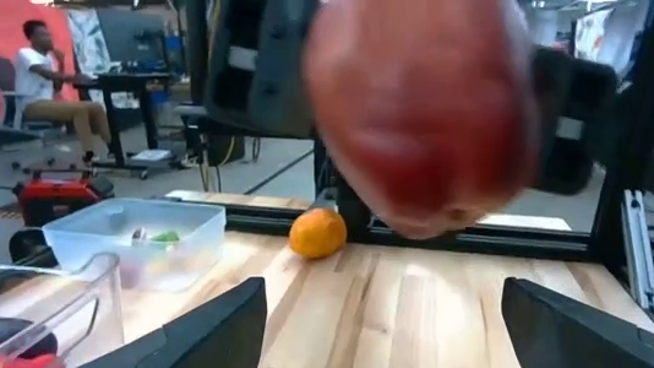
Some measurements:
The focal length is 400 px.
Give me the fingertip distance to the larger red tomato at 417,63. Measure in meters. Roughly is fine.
about 0.06 m
